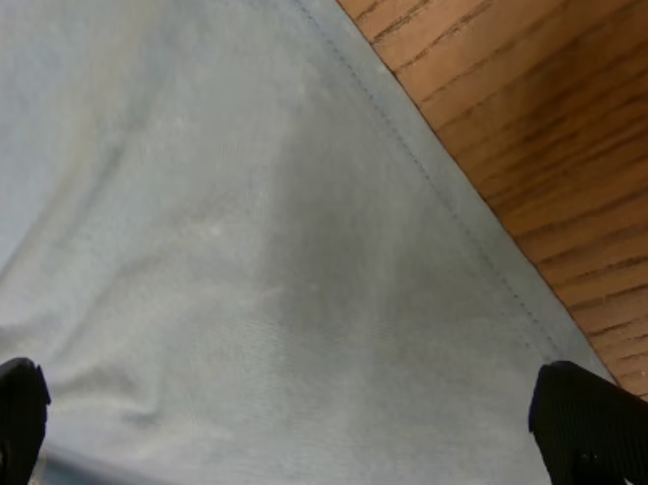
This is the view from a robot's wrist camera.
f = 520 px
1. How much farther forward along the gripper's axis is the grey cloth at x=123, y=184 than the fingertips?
10.9 cm.
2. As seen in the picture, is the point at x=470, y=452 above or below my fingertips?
Below.
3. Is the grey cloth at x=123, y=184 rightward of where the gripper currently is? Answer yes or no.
No.
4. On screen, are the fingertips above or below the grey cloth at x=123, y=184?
Below.
